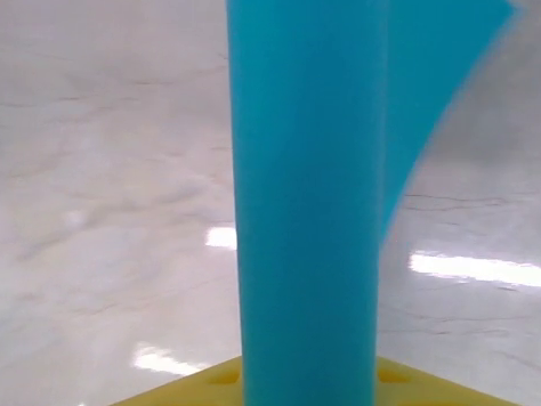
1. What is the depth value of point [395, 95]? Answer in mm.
Approximately 112 mm
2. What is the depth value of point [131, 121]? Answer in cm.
Approximately 16.0 cm
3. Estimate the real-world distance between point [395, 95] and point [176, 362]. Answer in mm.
Approximately 149 mm
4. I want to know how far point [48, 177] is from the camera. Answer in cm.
Approximately 18.2 cm
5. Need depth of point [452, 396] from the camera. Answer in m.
Approximately 0.067 m
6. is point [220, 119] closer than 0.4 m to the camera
Yep
